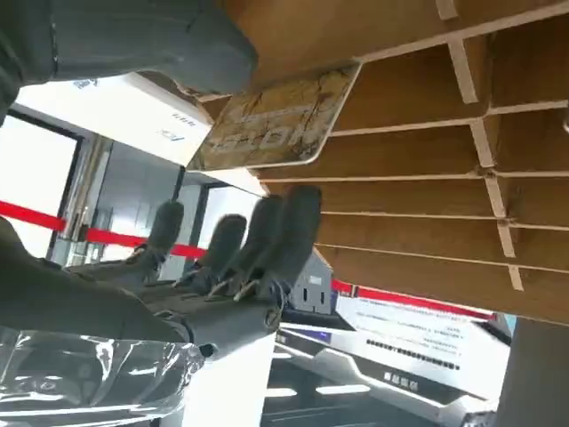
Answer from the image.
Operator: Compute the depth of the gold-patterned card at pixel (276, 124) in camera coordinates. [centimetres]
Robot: 11.0
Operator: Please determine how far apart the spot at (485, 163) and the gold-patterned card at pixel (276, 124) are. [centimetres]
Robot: 6.3
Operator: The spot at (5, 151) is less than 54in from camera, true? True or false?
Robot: false
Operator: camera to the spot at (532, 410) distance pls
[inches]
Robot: 9.1
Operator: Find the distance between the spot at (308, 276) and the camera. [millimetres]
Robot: 1526
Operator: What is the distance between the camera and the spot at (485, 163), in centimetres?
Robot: 11.9
